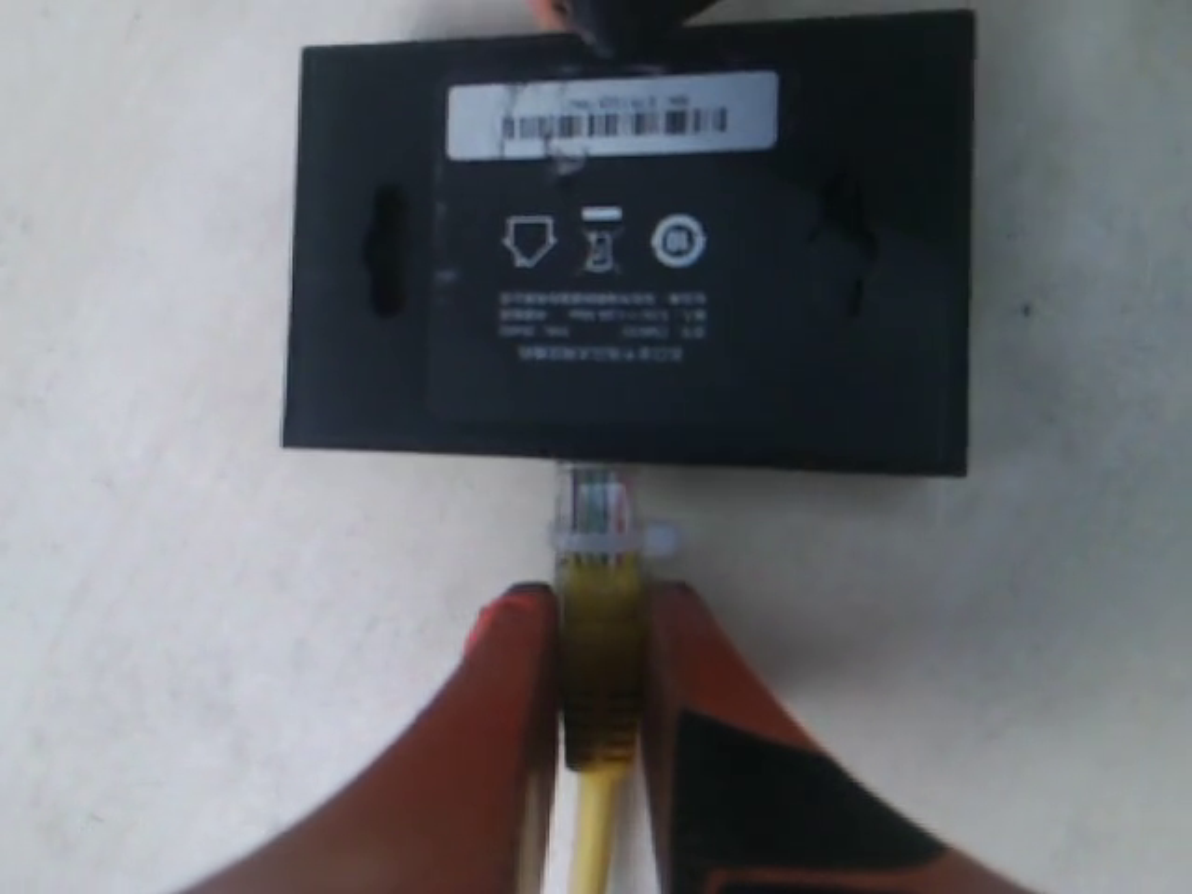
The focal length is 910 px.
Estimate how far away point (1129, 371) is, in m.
0.120
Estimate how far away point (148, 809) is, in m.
0.141
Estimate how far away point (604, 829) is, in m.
0.118
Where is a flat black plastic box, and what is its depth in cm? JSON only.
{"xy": [634, 280], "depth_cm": 10.7}
